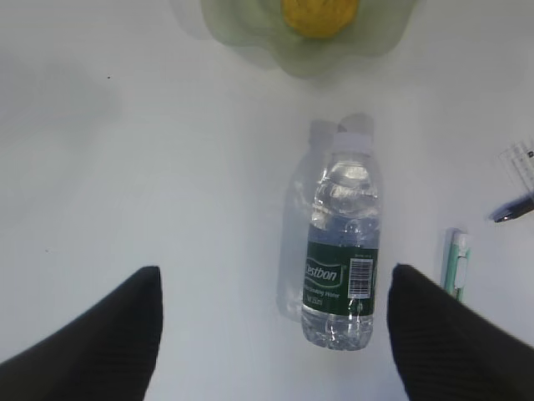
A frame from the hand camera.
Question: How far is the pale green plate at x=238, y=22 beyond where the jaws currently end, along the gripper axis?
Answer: Around 30.3cm forward.

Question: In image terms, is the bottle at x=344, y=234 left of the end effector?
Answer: No.

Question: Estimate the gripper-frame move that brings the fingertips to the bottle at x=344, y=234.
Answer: Go 5.7cm right, 7.9cm down and 19.0cm forward.

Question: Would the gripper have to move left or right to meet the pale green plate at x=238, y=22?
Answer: Left for the pale green plate at x=238, y=22.

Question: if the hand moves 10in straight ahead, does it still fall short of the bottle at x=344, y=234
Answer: No.

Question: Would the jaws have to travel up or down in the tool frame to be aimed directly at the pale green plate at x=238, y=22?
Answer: Move the gripper up.

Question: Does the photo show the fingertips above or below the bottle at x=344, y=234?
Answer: In the photo, the fingertips are below the bottle at x=344, y=234.

